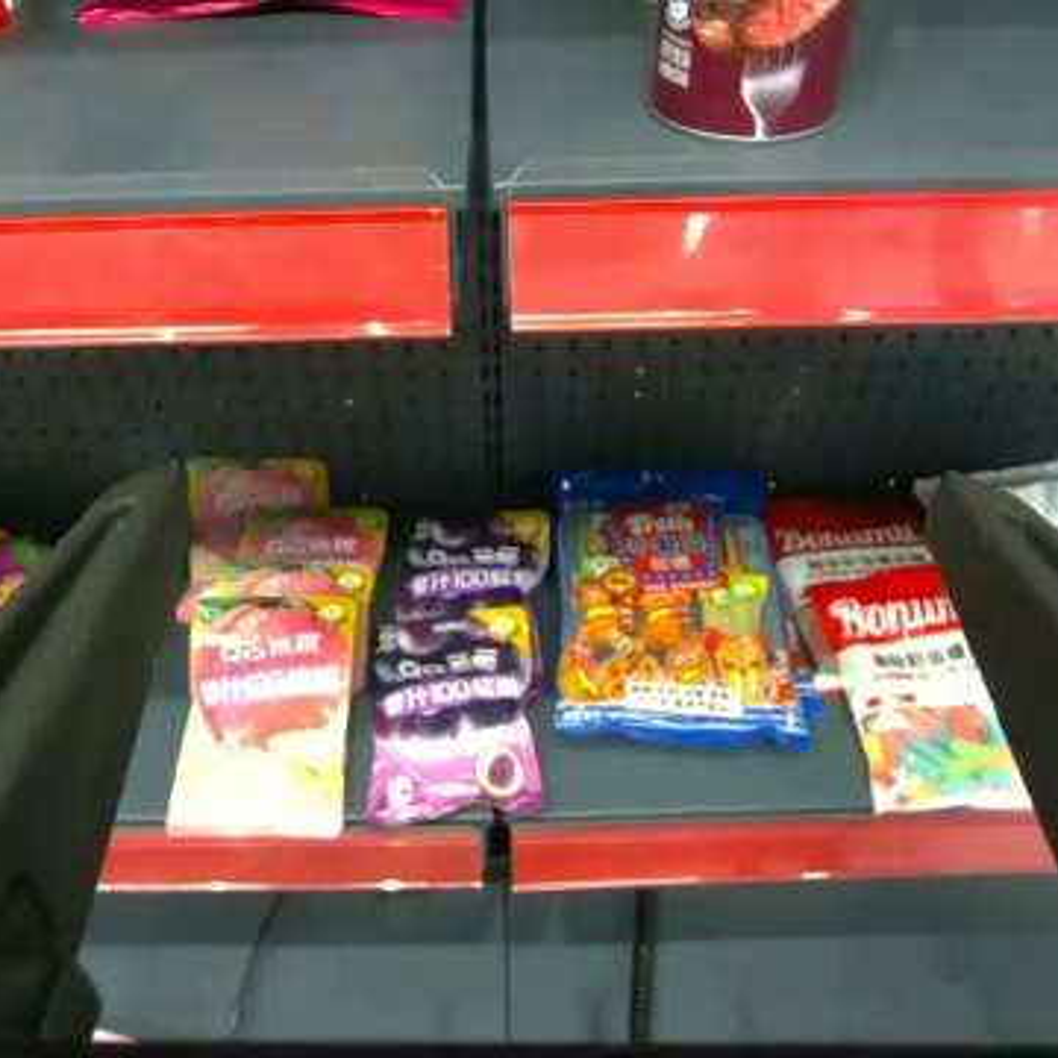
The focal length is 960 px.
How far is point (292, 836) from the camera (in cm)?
58.8
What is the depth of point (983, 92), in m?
0.338
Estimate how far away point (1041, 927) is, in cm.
96.6
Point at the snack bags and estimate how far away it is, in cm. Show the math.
Location: (659, 601)
Edge pixels: (559, 609), (783, 609)
Apparent size = 783 − 559 = 224 px
Actual size ≈ 15.6 cm
Distance from the camera = focal length × actual size ÷ apparent size = 960 × 15.6 ÷ 224 = 66.9 cm
